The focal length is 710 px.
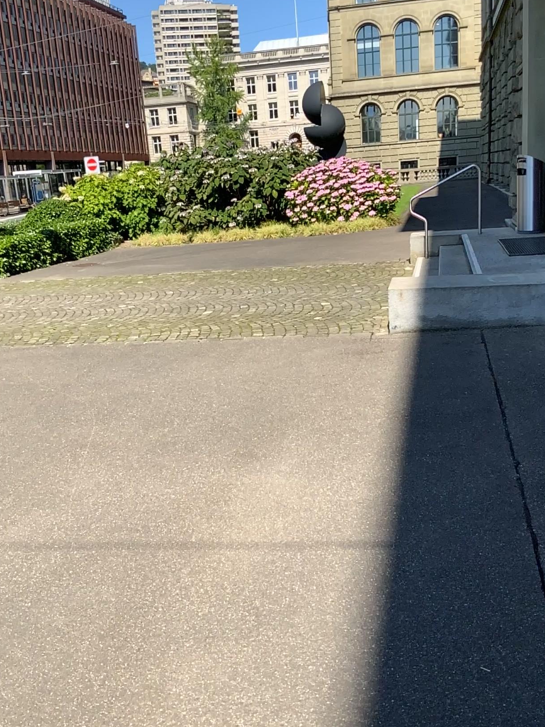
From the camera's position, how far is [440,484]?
341 cm

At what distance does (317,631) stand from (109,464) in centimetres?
188

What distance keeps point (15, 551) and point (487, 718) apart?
80.8 inches

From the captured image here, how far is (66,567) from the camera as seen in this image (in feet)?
9.75

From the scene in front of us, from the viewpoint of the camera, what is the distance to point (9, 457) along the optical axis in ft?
13.6

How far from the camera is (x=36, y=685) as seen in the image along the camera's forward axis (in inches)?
89.9

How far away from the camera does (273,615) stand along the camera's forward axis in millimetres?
2557

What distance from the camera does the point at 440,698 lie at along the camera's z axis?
2.09 meters

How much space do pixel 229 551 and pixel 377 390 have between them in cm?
209

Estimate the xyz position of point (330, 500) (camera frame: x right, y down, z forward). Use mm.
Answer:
(273, 646, 3367)

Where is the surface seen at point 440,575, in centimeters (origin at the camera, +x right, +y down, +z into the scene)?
(63, 79, 268)

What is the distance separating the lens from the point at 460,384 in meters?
4.77

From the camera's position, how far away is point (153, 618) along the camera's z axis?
2.59m

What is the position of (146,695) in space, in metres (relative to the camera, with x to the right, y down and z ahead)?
(-0.38, 1.01, 2.21)

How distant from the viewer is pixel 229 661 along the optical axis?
234 centimetres

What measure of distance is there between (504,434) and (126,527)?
207 cm

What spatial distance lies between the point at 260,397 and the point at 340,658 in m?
2.74
